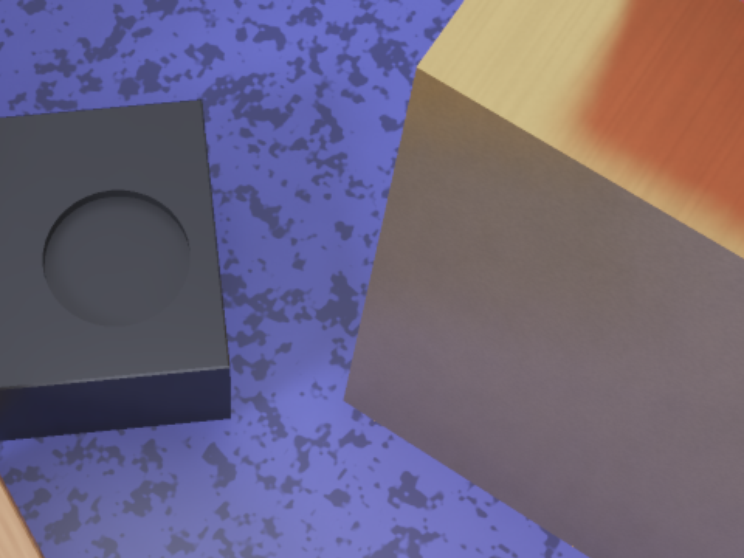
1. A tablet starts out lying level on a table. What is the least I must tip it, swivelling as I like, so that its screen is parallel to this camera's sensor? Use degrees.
About 22 degrees.
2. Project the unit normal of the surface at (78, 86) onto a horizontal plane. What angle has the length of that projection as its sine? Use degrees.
About 0 degrees.
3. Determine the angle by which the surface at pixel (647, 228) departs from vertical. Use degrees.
About 0 degrees.
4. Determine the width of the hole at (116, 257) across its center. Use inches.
About 1.4 inches.
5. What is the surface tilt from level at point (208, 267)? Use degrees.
About 0 degrees.
